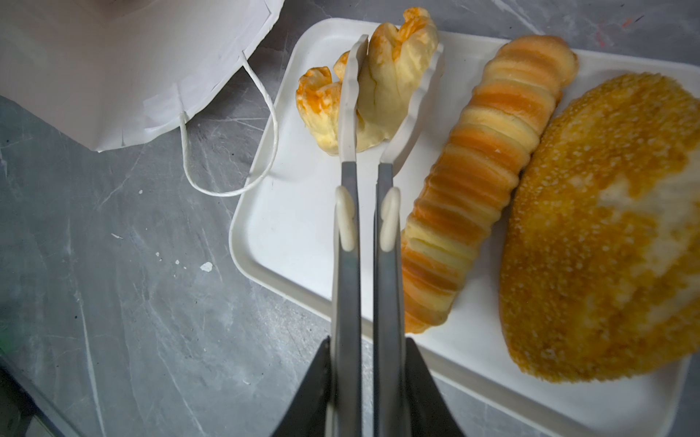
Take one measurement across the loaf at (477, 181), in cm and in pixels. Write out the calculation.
Actual span ≈ 4.9 cm
Opposite edges: (437, 160), (509, 198)
Span in pixels = √((509 - 437)² + (198 - 160)²) = 81 px
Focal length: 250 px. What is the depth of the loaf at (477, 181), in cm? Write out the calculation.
Depth = focal length · actual span / span in pixels = 250 · 4.9 / 81 = 15.1 cm
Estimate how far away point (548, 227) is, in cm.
13.0
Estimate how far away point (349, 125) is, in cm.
11.3
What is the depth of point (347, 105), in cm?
11.7
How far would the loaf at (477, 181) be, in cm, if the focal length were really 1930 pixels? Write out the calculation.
Depth = focal length · actual span / span in pixels = 1930 · 4.9 / 81 = 116.8 cm
